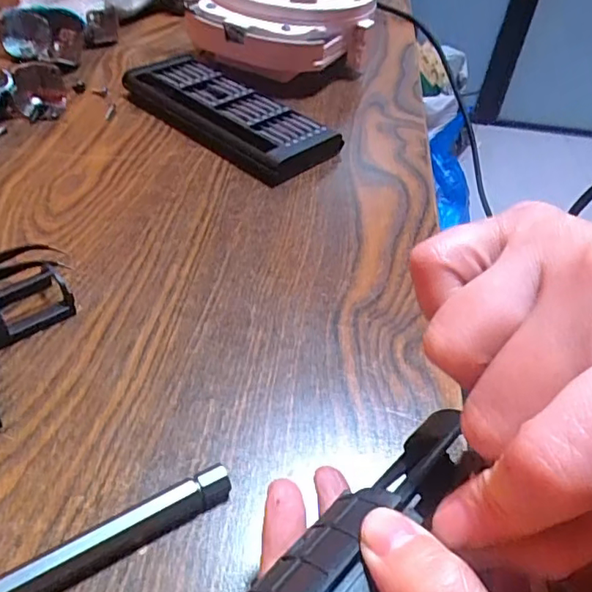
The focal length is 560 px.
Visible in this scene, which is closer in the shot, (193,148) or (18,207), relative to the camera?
(18,207)

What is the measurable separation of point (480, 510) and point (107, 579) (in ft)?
0.390

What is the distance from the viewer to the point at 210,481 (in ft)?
0.622

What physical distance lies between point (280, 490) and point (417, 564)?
5.3cm

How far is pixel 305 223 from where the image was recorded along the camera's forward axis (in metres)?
0.316

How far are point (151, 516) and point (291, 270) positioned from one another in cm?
14.2

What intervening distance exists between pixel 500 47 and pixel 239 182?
1.535 meters

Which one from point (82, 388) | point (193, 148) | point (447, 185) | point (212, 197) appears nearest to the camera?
point (82, 388)

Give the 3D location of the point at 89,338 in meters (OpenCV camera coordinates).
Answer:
(-0.090, 0.018, 0.241)

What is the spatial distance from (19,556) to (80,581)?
2.1 cm

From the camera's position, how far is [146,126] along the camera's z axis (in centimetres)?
37.2

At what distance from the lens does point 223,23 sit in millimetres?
412

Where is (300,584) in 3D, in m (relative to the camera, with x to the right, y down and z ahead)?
(0.001, 0.063, 0.122)

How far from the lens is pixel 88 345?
239mm

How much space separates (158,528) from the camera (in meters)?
0.182

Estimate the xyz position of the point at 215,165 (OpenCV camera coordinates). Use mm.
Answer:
(-51, -82, 349)

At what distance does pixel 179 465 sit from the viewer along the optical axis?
0.662ft

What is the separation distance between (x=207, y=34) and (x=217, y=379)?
1.003 feet

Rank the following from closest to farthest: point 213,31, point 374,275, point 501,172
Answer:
point 374,275 < point 213,31 < point 501,172

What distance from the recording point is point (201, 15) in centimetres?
42.5

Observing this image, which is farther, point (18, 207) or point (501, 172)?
point (501, 172)

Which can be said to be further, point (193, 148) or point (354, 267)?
point (193, 148)

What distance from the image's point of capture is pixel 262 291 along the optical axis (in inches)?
10.75
